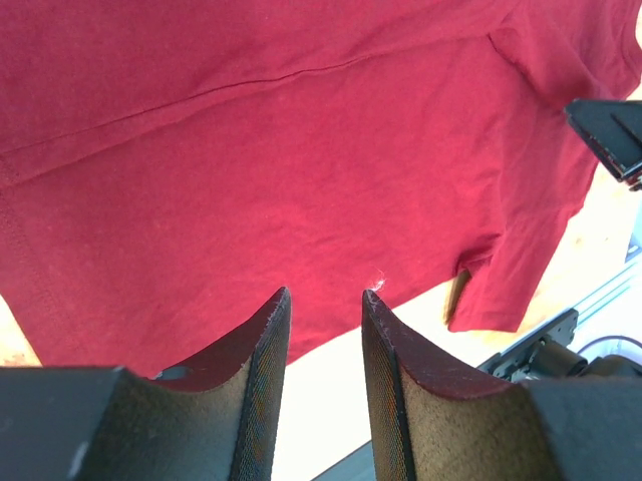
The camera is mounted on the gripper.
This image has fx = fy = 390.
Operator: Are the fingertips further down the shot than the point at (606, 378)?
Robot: No.
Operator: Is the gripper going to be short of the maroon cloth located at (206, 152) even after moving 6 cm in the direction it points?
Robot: yes
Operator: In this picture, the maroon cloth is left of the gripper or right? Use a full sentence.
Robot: From the hand's current position, the maroon cloth is to the left.
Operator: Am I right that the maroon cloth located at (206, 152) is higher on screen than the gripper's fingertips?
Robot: Yes.
